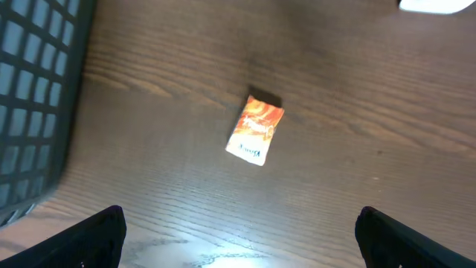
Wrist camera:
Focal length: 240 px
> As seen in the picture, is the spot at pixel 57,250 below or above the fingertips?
below
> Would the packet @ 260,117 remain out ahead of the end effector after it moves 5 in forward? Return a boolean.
true
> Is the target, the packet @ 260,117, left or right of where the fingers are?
right
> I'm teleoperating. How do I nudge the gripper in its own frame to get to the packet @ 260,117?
1.0 in right, then 1.5 in down, then 7.8 in forward
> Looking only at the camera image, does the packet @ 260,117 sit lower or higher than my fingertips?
higher
